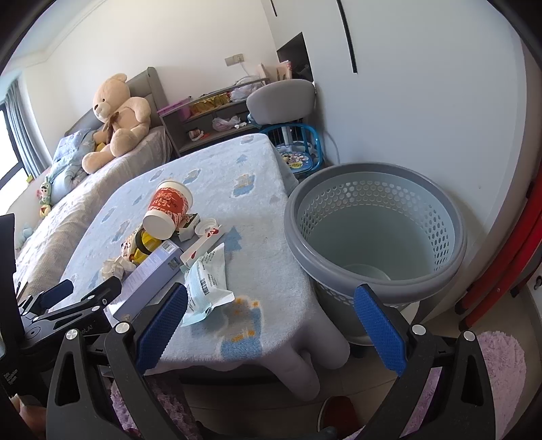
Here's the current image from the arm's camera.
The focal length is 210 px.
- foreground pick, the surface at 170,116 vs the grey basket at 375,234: The grey basket at 375,234.
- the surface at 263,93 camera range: 33.1 in.
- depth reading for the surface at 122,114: 47.9 in.
